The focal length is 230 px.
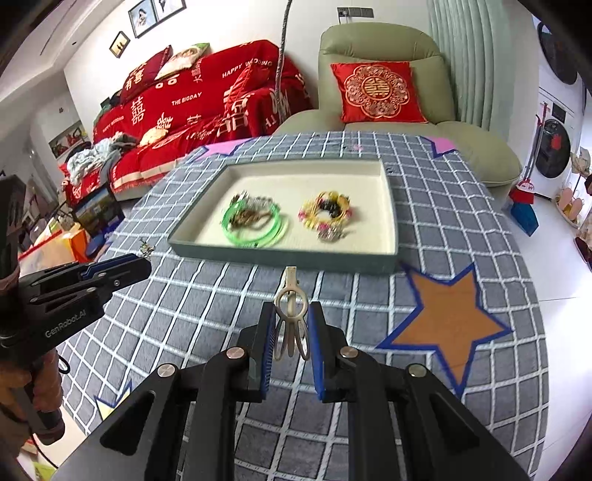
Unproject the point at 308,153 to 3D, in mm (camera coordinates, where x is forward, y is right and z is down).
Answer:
(450, 40, -210)

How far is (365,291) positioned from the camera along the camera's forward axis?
0.730 feet

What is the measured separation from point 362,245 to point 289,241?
0.295 ft

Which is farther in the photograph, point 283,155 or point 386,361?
point 283,155

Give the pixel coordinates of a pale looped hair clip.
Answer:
(291, 315)

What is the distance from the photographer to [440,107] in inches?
31.68

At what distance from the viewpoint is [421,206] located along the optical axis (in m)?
0.291

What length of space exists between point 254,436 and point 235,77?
1779 mm

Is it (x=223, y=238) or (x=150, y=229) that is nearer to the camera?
(x=223, y=238)

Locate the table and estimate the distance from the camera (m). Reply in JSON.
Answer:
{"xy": [444, 207], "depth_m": 0.284}

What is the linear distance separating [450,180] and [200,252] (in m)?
0.436

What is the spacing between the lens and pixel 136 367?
0.652 ft

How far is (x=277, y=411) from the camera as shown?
0.159 m

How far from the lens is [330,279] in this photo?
240mm

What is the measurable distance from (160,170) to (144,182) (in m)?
0.230

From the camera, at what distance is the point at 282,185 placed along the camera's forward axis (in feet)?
1.234

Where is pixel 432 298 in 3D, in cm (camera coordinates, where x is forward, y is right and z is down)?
(19.9, 14.8, 4.8)

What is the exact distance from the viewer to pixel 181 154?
1082 millimetres

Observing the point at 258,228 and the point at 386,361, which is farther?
the point at 258,228
